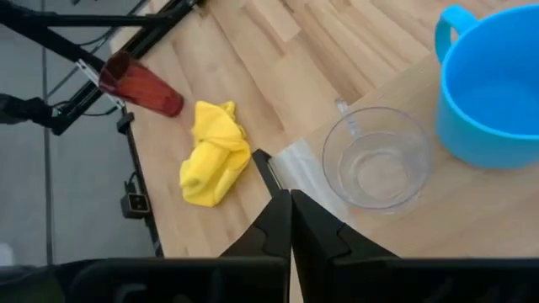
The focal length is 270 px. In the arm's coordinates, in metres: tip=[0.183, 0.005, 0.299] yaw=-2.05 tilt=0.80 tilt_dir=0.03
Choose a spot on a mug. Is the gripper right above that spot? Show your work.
Mug: at (493, 93)
Where the gripper would land: (377, 231)
Gap right in the image ≈ 0.119 m
Gap up in the image ≈ 0.102 m
Image right, in the arm's axes = (cos(yaw), sin(yaw)) = (cos(-2.05), sin(-2.05)) = (-0.461, -0.887)
Image up, in the arm's axes = (-sin(yaw), cos(yaw)) = (0.887, -0.461)
Move = gap right * image right + gap up * image up = 0.119 * (-0.461, -0.887) + 0.102 * (0.887, -0.461) = (0.036, -0.153) m
Goal = tip + move = (0.183, 0.005) + (0.036, -0.153) = (0.219, -0.148) m
Length of the move = sqrt(0.036^2 + (-0.153)^2) = 0.157 m
Lined up (within 0.02 m)? 0.157 >= 0.02, so no
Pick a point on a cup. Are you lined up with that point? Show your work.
Cup: at (376, 160)
Where the gripper would land: (377, 231)
Gap right in the image ≈ 0.019 m
Gap up in the image ≈ 0.061 m
Image right, in the arm's axes = (cos(yaw), sin(yaw)) = (cos(-2.05), sin(-2.05)) = (-0.461, -0.887)
Image up, in the arm's axes = (-sin(yaw), cos(yaw)) = (0.887, -0.461)
Move = gap right * image right + gap up * image up = 0.019 * (-0.461, -0.887) + 0.061 * (0.887, -0.461) = (0.045, -0.045) m
Goal = tip + move = (0.183, 0.005) + (0.045, -0.045) = (0.228, -0.040) m
Length of the move = sqrt(0.045^2 + (-0.045)^2) = 0.064 m
Lined up (within 0.02 m)? 0.064 >= 0.02, so no
